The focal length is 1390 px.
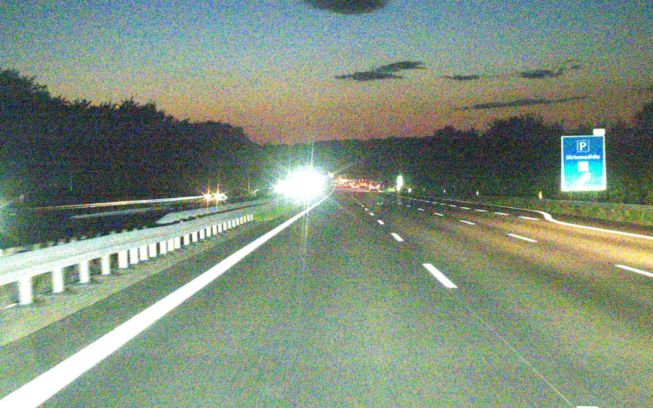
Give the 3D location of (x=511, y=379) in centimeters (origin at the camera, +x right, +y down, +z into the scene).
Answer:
(147, 139, 1107)

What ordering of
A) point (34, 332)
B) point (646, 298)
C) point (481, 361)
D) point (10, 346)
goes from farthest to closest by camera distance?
point (646, 298), point (34, 332), point (10, 346), point (481, 361)

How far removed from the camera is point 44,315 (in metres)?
16.4

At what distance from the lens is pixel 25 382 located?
10907 mm

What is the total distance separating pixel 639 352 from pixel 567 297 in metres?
6.20

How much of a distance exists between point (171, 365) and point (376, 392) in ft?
7.44

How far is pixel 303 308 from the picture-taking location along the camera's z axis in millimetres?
17333

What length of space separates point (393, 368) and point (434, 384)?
968 mm

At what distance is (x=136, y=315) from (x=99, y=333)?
2.05 m

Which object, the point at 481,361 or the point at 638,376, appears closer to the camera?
the point at 638,376

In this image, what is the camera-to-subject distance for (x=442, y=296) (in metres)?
19.3

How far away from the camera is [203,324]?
15.2 m

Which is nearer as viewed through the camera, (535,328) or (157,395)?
(157,395)

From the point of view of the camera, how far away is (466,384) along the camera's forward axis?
10.8m

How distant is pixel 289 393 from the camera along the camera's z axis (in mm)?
10278

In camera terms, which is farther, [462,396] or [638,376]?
[638,376]

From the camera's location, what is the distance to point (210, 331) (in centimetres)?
1463

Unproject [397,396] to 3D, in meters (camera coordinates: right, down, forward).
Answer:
(0.52, 1.40, 10.19)

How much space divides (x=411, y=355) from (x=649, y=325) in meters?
4.19

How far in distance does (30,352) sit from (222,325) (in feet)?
9.41

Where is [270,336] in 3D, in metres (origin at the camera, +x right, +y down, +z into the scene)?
(-0.57, 1.34, 14.18)

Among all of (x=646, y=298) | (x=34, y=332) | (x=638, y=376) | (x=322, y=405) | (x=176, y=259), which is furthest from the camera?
(x=176, y=259)

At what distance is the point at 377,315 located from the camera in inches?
648
